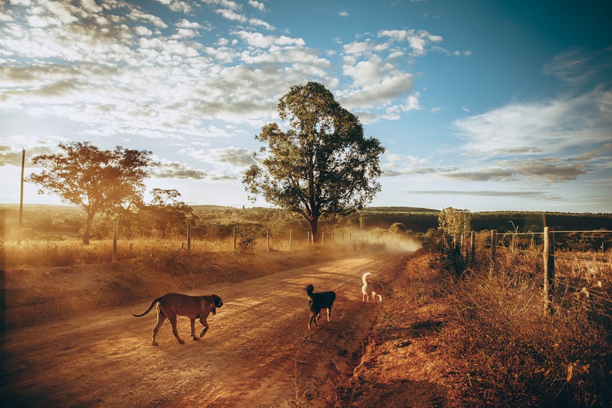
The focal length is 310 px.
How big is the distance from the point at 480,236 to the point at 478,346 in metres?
13.1

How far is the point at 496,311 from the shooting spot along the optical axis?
4.82m

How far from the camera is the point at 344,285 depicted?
1207 centimetres

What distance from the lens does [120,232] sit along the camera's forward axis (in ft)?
68.8

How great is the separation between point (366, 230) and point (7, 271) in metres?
64.3

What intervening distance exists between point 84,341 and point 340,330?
5.10m

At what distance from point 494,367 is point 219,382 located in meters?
3.67

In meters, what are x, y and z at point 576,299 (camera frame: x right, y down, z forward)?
(3.77, 1.33, 4.38)

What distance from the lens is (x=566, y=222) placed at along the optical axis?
1822 inches

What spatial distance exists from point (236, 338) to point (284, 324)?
1317 millimetres

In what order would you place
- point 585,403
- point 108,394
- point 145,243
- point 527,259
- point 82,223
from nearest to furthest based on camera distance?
1. point 585,403
2. point 108,394
3. point 527,259
4. point 145,243
5. point 82,223

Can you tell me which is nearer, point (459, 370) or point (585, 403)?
point (585, 403)

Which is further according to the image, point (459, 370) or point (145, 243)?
point (145, 243)

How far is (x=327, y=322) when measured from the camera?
24.8 ft

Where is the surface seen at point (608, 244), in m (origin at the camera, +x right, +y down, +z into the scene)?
(10.33, 1.40, 10.71)

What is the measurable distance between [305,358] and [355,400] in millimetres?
1376

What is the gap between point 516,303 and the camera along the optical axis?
492cm

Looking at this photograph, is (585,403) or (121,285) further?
(121,285)

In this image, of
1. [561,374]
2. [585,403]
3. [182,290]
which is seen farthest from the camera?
[182,290]

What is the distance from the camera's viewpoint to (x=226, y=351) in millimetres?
5555

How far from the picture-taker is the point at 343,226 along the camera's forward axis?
65875 mm

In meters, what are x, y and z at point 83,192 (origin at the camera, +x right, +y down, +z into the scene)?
(-16.78, -0.83, 23.66)

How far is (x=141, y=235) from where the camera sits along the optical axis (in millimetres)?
23031
